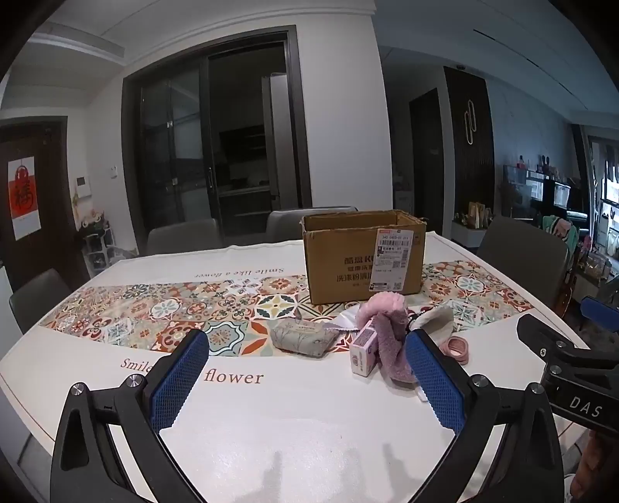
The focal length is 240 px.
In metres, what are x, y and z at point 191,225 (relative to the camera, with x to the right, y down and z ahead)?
(-0.481, -0.157, 0.906)

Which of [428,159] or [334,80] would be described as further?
[428,159]

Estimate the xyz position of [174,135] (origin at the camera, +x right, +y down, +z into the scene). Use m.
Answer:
(-1.055, -1.022, 1.485)

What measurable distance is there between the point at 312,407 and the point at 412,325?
0.567 feet

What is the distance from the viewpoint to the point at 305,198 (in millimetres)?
1604

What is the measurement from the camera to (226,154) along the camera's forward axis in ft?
9.192

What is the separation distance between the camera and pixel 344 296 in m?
0.453

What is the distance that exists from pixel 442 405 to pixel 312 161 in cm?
160.9

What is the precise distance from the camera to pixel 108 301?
1.696 feet

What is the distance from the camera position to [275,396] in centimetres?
26.5

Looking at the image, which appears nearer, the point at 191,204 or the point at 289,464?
the point at 289,464

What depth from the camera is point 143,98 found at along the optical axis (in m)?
1.316

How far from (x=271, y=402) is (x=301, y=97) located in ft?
5.507

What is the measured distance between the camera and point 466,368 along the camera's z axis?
25.7cm

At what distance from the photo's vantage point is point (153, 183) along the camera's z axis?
1.631 meters

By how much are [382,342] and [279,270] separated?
402 mm

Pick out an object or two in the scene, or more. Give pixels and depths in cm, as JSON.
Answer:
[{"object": "fuzzy mauve scarf", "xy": [391, 348], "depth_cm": 27.1}, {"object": "open cardboard box", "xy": [364, 255], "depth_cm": 41.9}, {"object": "desk", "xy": [271, 445], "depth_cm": 19.9}, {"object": "grey printed fabric pouch", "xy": [304, 339], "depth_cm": 32.6}, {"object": "small lilac carton", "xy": [364, 350], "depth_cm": 26.7}]

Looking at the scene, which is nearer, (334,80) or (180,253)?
(180,253)
